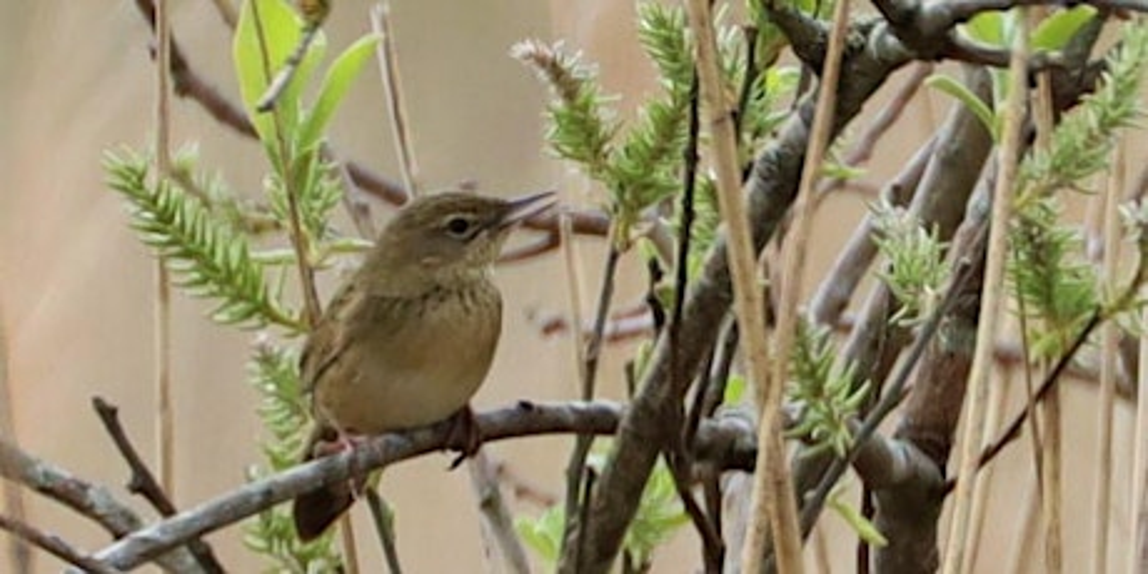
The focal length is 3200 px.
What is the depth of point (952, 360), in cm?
81.9
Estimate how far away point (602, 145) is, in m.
0.703
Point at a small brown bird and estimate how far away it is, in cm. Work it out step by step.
Location: (408, 330)
Endpoints: (295, 530), (487, 198)
Span in pixels = sqrt((487 - 295)^2 + (530 - 198)^2) = 384 px
True span ≈ 11.0 cm
Distance from the camera = focal length * true span / span in pixels = 3200 * 11.0 / 384 = 91.7 cm
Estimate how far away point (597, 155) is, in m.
0.704
